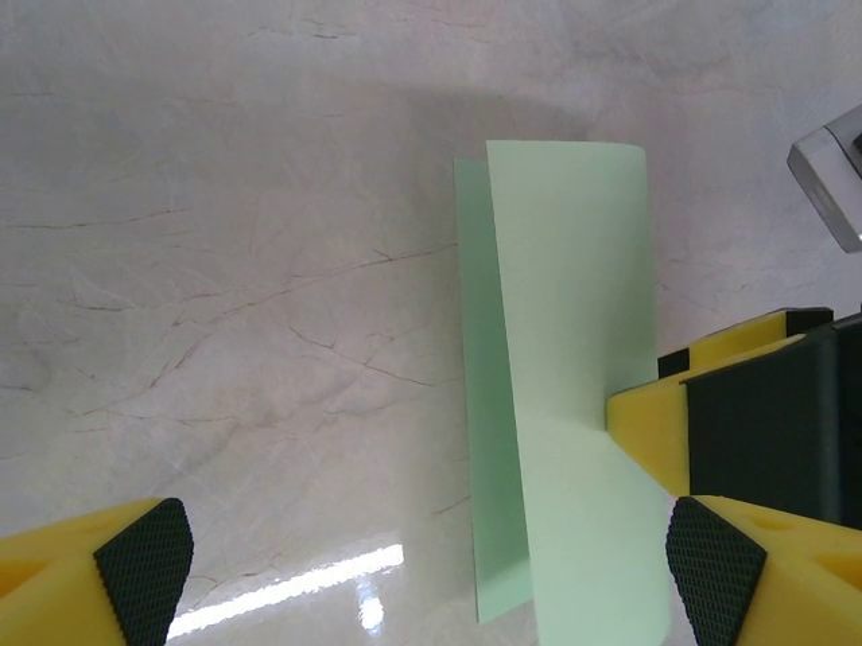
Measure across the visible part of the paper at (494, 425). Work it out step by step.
Real size ≈ 19.0 cm
Edge pixels: (480, 162), (505, 610)
Size in the image = √((505 − 480)² + (610 − 162)²) = 449 px
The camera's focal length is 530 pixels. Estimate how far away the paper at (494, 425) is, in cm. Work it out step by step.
Distance from the camera = focal length × real size ÷ size in the image = 530 × 19.0 ÷ 449 = 22.4 cm
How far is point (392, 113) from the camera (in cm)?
19.7
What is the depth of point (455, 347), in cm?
21.2
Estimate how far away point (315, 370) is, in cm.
17.9
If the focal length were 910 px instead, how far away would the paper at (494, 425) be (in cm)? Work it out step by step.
Distance from the camera = focal length × real size ÷ size in the image = 910 × 19.0 ÷ 449 = 38.5 cm
